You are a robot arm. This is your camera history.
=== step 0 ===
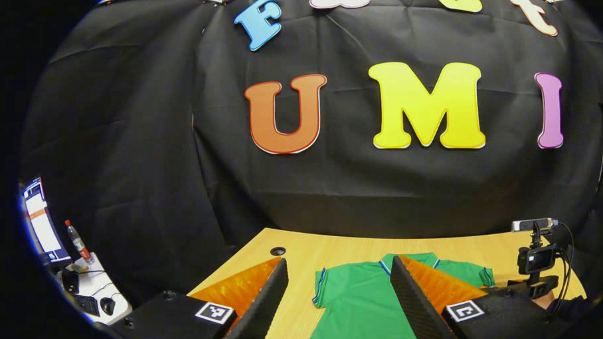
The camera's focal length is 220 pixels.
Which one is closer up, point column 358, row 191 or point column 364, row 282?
point column 364, row 282

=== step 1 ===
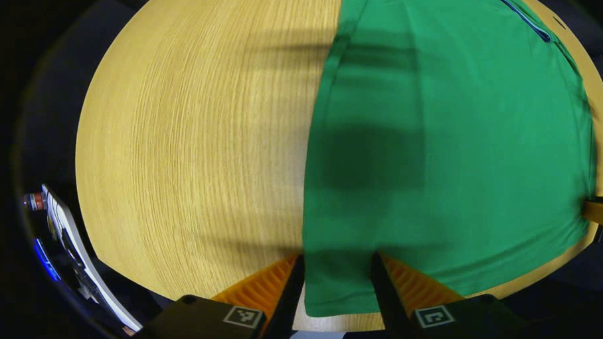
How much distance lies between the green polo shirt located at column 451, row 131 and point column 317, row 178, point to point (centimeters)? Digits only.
10.2

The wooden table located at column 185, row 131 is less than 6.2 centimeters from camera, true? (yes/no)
No.

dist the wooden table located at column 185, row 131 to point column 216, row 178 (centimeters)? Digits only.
5.3

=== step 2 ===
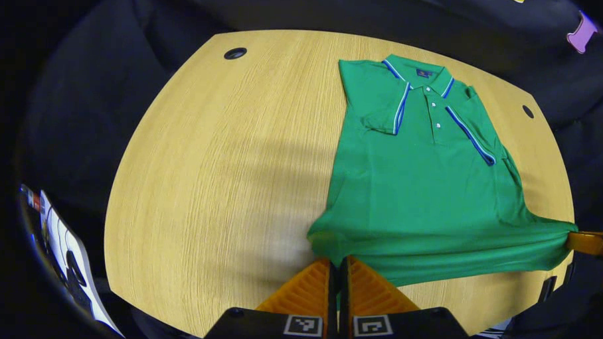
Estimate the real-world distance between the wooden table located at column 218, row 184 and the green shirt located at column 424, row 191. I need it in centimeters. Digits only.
29.0

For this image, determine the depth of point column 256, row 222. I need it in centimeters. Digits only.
26.2

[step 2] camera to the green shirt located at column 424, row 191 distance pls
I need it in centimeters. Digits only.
25.9

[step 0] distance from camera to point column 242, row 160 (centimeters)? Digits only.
78.4

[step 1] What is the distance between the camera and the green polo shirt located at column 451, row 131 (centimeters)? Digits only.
11.9

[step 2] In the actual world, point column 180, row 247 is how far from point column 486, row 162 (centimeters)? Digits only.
51.5

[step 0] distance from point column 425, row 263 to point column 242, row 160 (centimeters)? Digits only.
72.0

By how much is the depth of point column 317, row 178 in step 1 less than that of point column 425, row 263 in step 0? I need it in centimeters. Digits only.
30.9

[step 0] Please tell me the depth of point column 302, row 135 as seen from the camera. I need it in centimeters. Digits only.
68.5

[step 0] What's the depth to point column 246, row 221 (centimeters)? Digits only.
85.5

